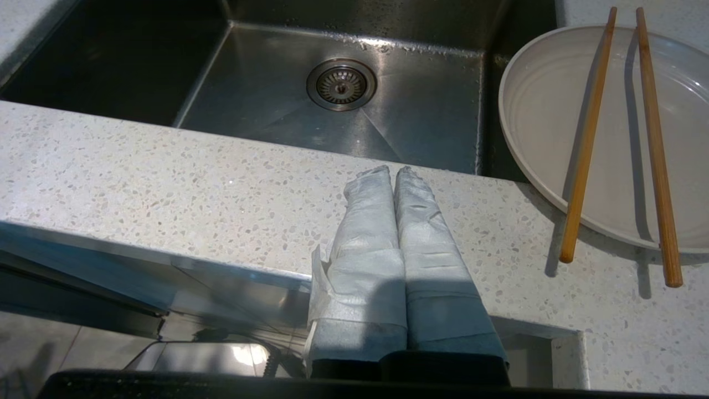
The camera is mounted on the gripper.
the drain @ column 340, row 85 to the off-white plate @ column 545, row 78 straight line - 0.37 m.
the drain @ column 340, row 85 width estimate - 0.12 m.
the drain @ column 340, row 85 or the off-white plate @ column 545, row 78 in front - The off-white plate.
